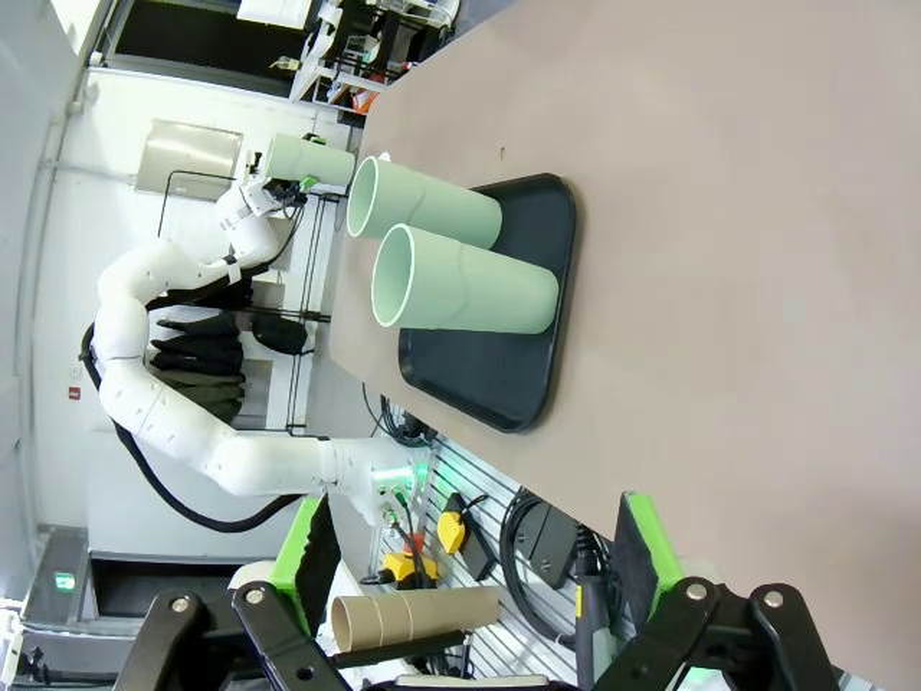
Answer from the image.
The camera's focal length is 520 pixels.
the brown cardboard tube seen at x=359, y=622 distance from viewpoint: 0.631m
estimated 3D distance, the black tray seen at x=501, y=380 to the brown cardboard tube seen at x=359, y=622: 0.384m
